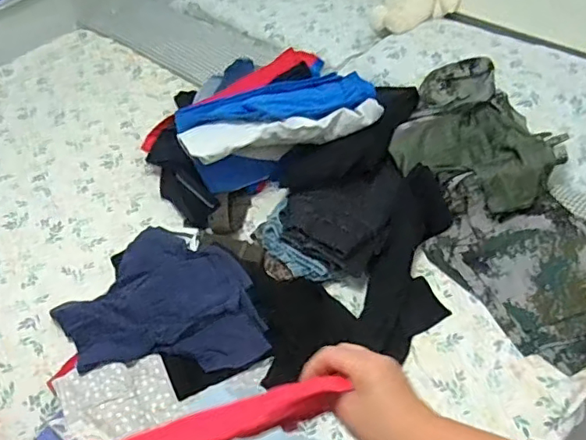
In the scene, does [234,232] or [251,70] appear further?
[251,70]

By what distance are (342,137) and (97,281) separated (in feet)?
2.104

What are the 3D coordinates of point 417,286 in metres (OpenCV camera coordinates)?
(0.248, 0.135, 1.118)

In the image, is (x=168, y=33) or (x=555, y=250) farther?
(x=168, y=33)

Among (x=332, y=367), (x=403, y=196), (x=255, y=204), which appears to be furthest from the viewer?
(x=255, y=204)

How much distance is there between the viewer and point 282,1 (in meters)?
1.811

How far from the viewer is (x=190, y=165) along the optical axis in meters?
1.265

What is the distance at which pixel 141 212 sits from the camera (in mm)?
1294

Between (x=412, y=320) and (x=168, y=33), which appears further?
(x=168, y=33)

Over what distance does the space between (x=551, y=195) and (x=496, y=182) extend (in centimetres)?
15.2

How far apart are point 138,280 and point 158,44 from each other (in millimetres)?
1018

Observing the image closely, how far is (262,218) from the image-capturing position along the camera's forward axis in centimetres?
128.3

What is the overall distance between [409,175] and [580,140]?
0.479m

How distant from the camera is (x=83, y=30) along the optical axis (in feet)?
6.071

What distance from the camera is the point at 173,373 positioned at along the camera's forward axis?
3.293 feet

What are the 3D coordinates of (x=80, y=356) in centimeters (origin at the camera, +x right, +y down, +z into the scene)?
(-40.4, 25.9, 101.1)

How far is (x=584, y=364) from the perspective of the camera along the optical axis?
1015 millimetres

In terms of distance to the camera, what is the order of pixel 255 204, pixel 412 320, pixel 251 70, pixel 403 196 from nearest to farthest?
pixel 412 320 → pixel 403 196 → pixel 255 204 → pixel 251 70

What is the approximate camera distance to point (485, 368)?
40.24 inches

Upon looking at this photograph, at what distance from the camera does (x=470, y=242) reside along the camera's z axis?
120.8cm

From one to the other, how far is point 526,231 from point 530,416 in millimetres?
397

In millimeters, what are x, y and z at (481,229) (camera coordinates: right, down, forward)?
(402, 22, 1212)

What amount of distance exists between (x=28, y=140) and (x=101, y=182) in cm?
29.6
